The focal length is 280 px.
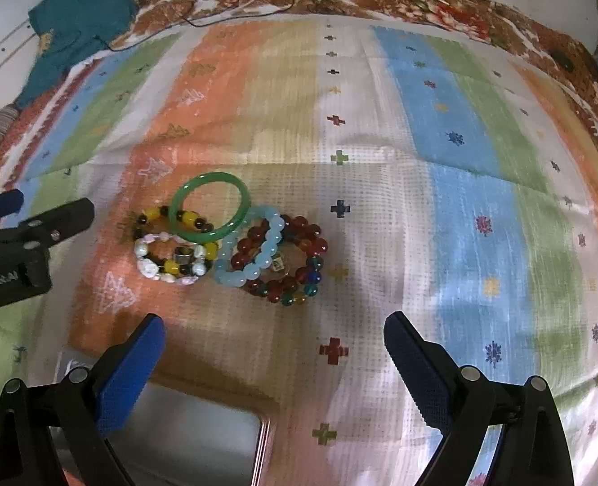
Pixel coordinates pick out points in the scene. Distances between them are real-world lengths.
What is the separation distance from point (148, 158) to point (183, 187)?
0.073 m

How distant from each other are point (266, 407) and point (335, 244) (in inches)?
5.22

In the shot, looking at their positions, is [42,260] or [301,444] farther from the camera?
[301,444]

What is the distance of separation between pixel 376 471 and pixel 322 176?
243mm

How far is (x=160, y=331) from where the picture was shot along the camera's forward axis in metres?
0.101

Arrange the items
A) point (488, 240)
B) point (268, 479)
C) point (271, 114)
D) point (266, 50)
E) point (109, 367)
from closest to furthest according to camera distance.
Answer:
1. point (109, 367)
2. point (268, 479)
3. point (488, 240)
4. point (271, 114)
5. point (266, 50)

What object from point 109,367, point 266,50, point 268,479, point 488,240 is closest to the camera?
point 109,367

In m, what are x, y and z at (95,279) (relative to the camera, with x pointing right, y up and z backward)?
(-0.186, -0.035, -0.204)

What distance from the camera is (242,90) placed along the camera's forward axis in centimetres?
31.1

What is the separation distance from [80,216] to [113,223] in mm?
137

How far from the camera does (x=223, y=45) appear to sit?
0.371m

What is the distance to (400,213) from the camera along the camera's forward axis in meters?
0.224

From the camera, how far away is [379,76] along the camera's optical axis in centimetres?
31.8

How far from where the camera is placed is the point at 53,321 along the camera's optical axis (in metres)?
0.182

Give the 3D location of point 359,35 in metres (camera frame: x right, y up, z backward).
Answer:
(0.116, 0.366, -0.381)

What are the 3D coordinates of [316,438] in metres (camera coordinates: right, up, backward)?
(0.014, -0.129, -0.150)

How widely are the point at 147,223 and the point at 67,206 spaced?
130mm

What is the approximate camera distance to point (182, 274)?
212 millimetres

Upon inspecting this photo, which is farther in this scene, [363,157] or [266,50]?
[266,50]

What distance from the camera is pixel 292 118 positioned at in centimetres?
27.9

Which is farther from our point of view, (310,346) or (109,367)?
(310,346)

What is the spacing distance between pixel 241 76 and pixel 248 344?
13.17 inches

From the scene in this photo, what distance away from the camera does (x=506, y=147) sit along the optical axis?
266 millimetres
